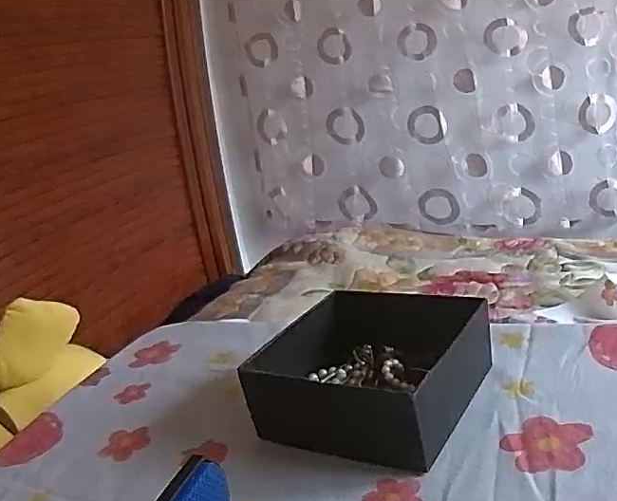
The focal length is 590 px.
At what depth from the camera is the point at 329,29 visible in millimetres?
2178

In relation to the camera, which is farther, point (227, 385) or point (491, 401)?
point (227, 385)

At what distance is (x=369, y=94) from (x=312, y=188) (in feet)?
1.494

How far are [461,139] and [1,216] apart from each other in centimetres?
165.1

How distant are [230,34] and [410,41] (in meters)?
0.772

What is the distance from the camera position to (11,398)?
28.72 inches

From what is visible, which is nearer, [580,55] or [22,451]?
[22,451]

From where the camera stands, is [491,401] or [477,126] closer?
[491,401]

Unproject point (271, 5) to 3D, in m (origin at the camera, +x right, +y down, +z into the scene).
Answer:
(-0.196, -0.986, 2.238)

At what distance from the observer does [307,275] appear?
54.36 inches

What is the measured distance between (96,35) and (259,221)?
57.72 inches

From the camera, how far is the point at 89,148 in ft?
3.805

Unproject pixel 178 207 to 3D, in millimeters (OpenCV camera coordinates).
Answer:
(-328, -109, 1443)

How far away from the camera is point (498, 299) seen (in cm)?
114.3

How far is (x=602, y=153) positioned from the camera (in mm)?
1911

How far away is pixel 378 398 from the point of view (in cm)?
31.0

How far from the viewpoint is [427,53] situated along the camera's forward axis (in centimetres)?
205.8

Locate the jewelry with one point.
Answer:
[372, 369]
